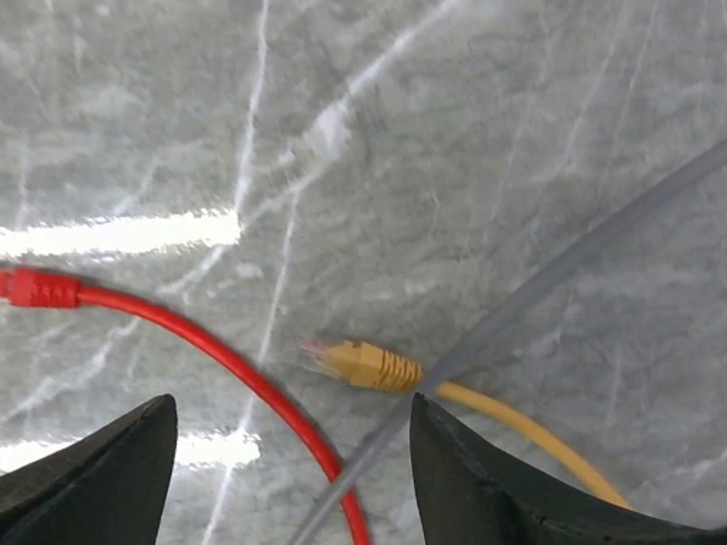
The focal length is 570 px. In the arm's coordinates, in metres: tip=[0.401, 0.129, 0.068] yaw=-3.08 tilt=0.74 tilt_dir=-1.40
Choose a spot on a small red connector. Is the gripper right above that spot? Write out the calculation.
Small red connector: pixel (22, 286)
Where the gripper would land: (311, 372)
Error right in the image ≈ -0.098 m
Error up in the image ≈ 0.030 m
Image right, in the arm's axes = (cos(yaw), sin(yaw)) = (cos(-3.08), sin(-3.08)) = (-0.998, -0.062)
Image up, in the arm's axes = (-sin(yaw), cos(yaw)) = (0.062, -0.998)
Move = error right × image right + error up × image up = -0.098 × (-0.998, -0.062) + 0.030 × (0.062, -0.998) = (0.100, -0.024) m
Goal = tip + move = (0.401, 0.129) + (0.100, -0.024) = (0.501, 0.105) m
Length of the move = √(0.100² + (-0.024)²) = 0.103 m
Lined up (within 0.02 m)? 0.103 ≥ 0.02, so no
